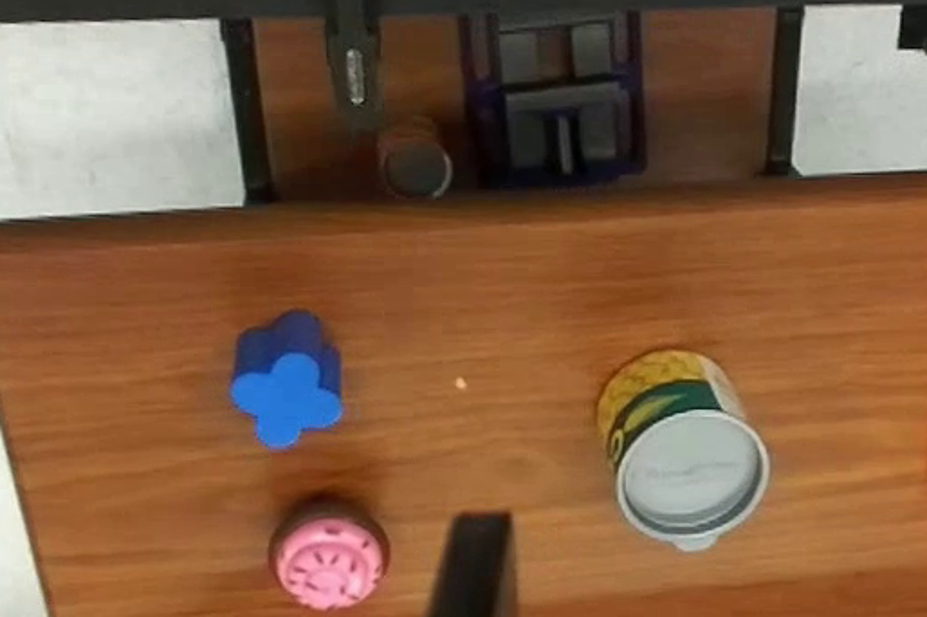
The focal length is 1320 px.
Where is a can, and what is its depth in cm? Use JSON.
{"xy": [688, 455], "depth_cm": 57.5}
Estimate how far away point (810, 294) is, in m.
0.587
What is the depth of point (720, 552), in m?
0.652
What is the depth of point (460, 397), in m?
0.579
